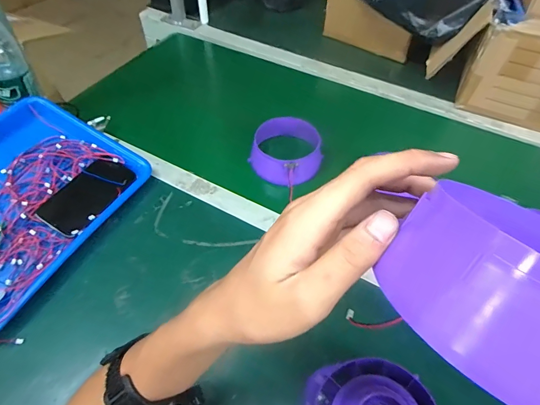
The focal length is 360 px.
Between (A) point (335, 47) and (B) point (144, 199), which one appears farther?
(A) point (335, 47)

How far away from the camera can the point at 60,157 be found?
0.575m

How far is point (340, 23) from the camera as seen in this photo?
2.850 feet

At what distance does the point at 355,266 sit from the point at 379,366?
269mm

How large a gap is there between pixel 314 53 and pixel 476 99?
0.463 metres

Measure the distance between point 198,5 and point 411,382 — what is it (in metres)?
0.932

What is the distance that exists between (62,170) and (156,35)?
1.941 feet

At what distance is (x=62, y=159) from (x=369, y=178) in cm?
55.4

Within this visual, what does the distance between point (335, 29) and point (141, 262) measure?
0.717 meters

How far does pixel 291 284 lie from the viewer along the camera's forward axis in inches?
7.17

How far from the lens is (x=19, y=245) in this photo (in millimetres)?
494

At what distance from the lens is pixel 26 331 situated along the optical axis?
1.441 ft

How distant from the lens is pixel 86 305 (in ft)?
1.524

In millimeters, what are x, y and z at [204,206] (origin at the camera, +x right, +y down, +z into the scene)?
(-104, 7, 567)

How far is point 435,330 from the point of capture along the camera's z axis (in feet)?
0.527

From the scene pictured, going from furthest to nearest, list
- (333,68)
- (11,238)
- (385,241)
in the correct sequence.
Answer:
(333,68), (11,238), (385,241)

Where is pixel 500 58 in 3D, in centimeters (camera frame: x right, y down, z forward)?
(40.8, -25.4, 64.5)

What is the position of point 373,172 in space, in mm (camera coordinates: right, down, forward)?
(52, -15, 181)

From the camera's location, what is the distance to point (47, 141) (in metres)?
0.596

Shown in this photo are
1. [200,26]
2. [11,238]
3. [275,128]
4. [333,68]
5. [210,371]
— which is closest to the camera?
[210,371]

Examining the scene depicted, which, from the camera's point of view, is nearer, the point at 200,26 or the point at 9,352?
the point at 9,352

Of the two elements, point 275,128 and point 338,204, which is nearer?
point 338,204

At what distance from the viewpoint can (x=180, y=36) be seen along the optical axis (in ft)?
3.236
